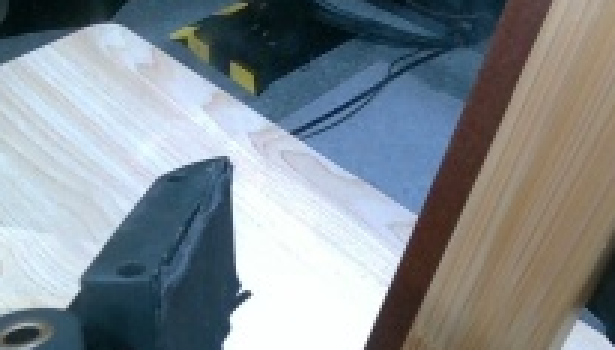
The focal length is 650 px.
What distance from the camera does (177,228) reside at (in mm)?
82

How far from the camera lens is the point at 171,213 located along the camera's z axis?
86 millimetres

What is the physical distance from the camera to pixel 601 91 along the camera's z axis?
2.88 inches

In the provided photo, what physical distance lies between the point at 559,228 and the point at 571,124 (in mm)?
13

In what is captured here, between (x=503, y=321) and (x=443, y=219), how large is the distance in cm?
1.6

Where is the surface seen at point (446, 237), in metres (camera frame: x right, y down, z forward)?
(0.019, 0.009, 0.089)

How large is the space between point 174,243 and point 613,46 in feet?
0.184

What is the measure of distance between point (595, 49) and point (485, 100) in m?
0.015

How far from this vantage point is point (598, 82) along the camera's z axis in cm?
7.3

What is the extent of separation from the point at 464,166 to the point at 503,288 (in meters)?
0.017

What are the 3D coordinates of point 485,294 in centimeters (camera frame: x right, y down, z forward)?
(2.4, 1.6, 8.7)

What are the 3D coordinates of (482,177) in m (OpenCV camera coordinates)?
(0.023, 0.000, 0.084)

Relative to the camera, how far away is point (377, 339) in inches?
3.89

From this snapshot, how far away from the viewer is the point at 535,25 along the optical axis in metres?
0.076

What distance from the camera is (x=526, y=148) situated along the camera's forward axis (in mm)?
80

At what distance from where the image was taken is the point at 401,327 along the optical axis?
3.78 inches

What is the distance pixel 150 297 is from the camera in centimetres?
7.1
